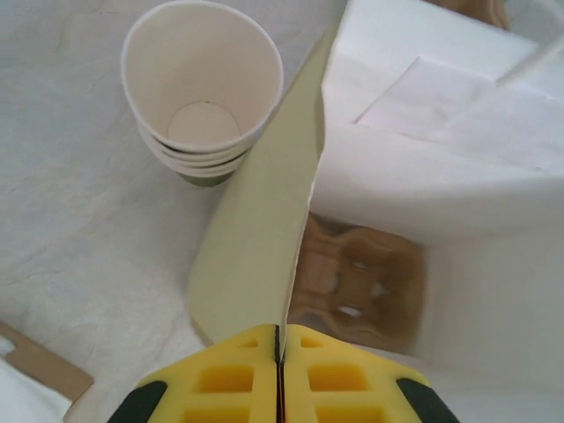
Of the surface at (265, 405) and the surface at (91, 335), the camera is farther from the surface at (91, 335).
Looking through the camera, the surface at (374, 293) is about 32.8 centimeters away.
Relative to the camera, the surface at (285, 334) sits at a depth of 8.1 centimeters.
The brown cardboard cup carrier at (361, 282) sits 32.8 centimeters from the camera.
